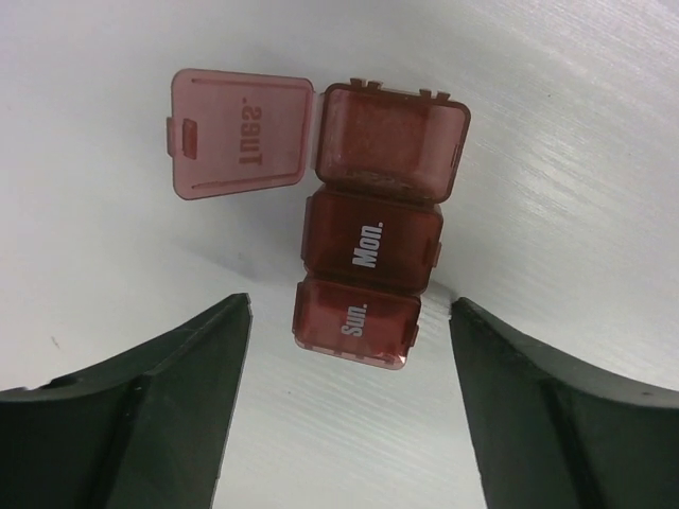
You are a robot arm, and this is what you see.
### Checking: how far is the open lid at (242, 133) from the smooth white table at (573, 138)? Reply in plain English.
I get 9.5 cm.

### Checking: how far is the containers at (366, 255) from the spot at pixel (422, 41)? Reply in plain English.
I get 6.3 cm.

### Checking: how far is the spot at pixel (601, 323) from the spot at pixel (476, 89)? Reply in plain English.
I get 9.2 cm.

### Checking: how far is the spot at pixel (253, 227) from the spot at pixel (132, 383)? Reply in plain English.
I get 8.4 cm.

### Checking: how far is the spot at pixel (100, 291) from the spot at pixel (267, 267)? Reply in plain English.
I get 7.9 cm.

